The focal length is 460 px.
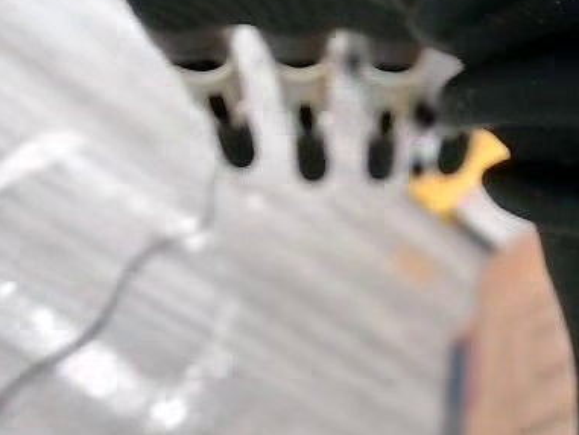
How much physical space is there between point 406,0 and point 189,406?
0.615m

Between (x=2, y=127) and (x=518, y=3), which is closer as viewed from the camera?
(x=518, y=3)

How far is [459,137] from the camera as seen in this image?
0.118m

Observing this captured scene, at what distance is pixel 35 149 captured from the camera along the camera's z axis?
0.744m

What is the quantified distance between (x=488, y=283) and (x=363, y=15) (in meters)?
0.976

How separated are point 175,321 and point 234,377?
120mm

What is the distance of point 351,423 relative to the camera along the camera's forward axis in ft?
2.318

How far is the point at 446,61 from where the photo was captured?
11.3 cm

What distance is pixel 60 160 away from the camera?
2.476 ft

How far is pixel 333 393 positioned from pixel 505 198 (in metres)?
0.724

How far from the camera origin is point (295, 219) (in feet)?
3.187

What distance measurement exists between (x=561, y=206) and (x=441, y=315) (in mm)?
1030

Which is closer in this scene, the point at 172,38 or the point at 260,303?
the point at 172,38

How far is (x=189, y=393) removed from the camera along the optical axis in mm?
606

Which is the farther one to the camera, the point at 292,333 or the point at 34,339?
the point at 292,333

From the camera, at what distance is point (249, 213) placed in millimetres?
910

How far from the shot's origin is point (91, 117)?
0.852m

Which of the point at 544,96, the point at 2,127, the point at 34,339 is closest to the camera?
the point at 544,96

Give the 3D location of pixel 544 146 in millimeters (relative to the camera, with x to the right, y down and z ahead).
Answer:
(35, -10, 62)

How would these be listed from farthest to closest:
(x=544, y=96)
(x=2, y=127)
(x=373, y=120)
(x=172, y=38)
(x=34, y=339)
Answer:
(x=2, y=127), (x=34, y=339), (x=373, y=120), (x=172, y=38), (x=544, y=96)

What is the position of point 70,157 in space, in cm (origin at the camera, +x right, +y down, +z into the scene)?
(-34.5, -9.2, 77.1)

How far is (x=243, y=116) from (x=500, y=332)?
2.593 ft

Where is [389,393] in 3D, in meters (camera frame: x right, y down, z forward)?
(0.183, 0.321, 0.794)
